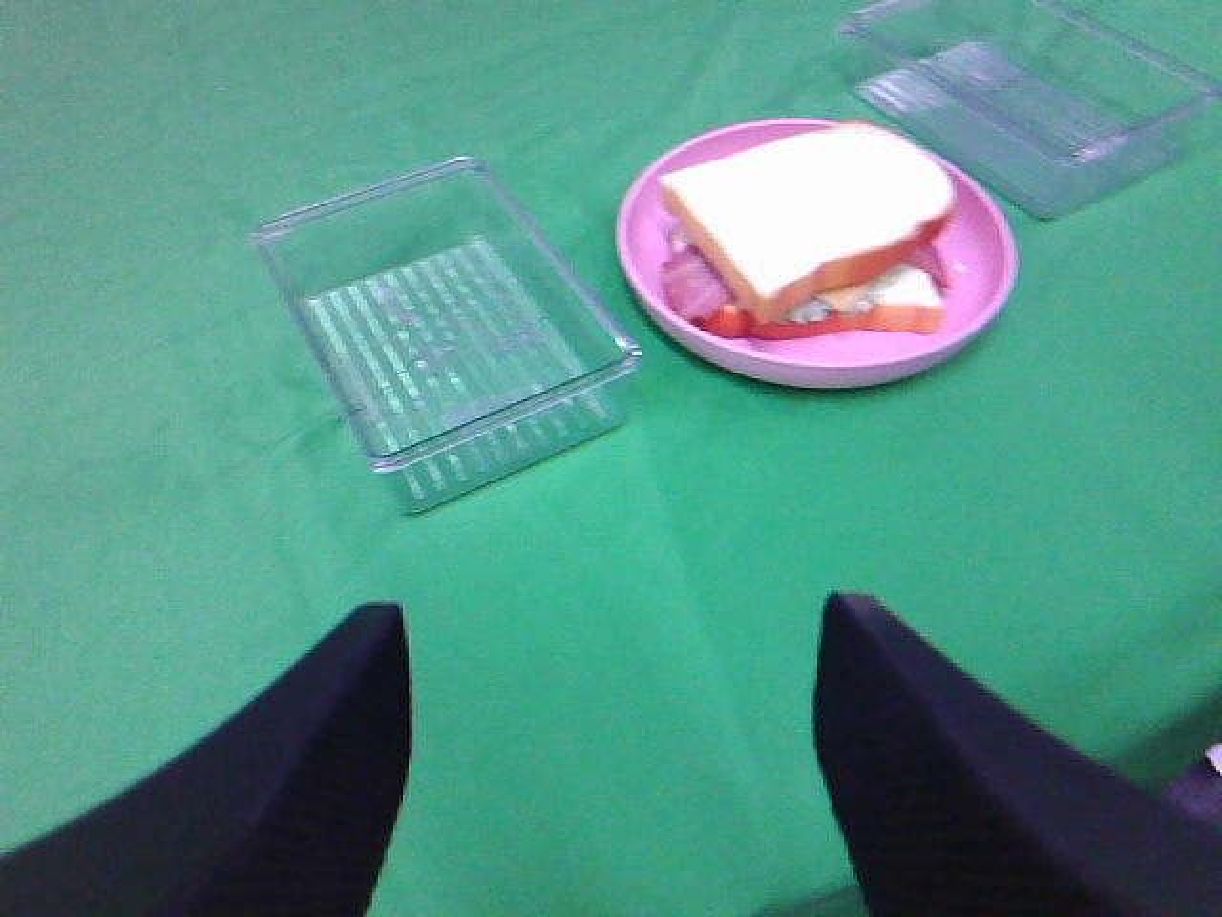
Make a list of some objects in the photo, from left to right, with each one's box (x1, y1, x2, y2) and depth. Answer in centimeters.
- clear plastic container: [252, 157, 640, 512], 51.2 cm
- pink plate: [617, 118, 1018, 388], 52.1 cm
- sandwich: [661, 122, 955, 338], 47.8 cm
- clear plastic container: [842, 0, 1220, 218], 64.3 cm

